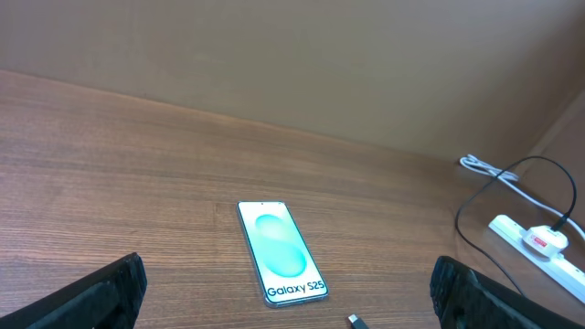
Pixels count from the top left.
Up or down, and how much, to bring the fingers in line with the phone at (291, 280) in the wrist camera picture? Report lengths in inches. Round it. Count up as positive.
-7
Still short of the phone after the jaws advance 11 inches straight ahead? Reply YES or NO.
NO.
